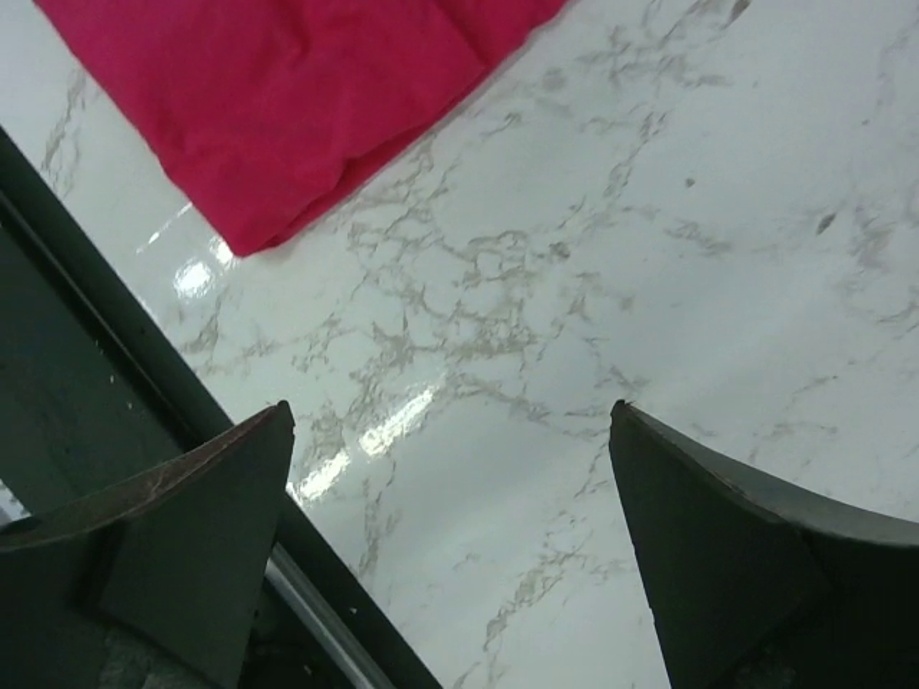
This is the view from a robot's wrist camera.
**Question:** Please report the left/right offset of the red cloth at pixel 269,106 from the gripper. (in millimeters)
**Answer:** 102 left

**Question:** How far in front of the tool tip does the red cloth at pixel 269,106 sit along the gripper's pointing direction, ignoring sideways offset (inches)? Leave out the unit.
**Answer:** 8.8

